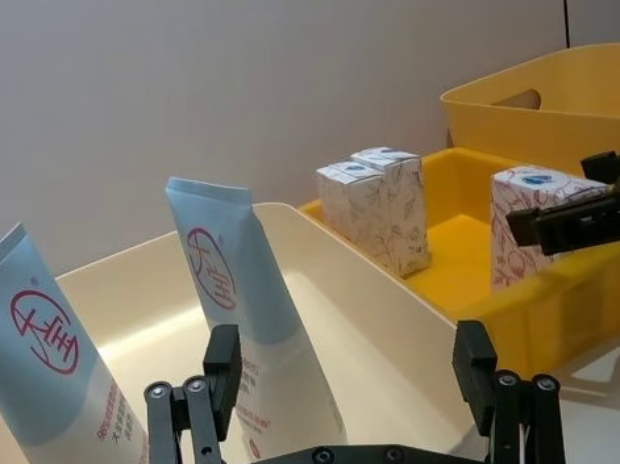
Q1. How far away does the spot at (362, 0) sit from the point where this was shot?
A1. 47.2 cm

Q2. Checking: how far is the spot at (311, 111) from my camera right now?
A2. 48.5 cm

Q3. Distance from camera: which is greater, the spot at (184, 285) or the spot at (578, 308)?
A3. the spot at (184, 285)

Q4. The spot at (213, 139) is how far from the camera?
A4. 46.2 cm

Q5. Tell me how far into the scene the spot at (511, 36) sits, measured from the camera.
A5. 53.7 cm

Q6. I need to know: is the spot at (345, 37) over 100 cm from the camera?
A6. no

